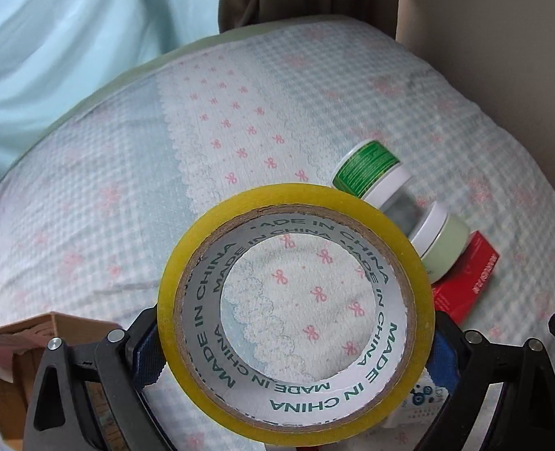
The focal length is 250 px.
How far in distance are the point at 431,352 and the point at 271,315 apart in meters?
0.158

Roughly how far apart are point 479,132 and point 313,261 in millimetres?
332

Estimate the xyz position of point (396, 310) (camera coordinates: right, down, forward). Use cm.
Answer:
(4.4, 3.3, 8.5)

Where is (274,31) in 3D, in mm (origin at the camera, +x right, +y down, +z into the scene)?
(-13, -379, 393)

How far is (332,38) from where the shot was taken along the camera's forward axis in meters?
0.380

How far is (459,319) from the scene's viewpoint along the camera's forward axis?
0.542ft

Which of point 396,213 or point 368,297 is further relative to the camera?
point 396,213

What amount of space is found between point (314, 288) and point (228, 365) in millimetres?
136

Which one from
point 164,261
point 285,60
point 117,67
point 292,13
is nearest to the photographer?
point 164,261

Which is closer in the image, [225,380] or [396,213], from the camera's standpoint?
[225,380]

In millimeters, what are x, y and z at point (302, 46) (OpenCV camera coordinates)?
(40, -317, 369)

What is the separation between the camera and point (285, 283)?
0.226 m

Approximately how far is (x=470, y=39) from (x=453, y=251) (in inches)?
22.27

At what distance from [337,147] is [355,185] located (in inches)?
3.63

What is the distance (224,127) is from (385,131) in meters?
0.206

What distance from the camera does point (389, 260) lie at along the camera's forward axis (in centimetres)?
8.0

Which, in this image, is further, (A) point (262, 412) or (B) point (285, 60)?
(B) point (285, 60)

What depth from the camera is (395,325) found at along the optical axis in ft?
0.281

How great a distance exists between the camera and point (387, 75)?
33.3 cm

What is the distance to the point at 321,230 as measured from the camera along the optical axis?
9.3cm

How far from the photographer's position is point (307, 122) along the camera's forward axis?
0.296 metres

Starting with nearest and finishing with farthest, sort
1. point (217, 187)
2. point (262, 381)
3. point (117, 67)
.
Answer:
1. point (262, 381)
2. point (217, 187)
3. point (117, 67)

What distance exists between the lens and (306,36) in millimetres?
383
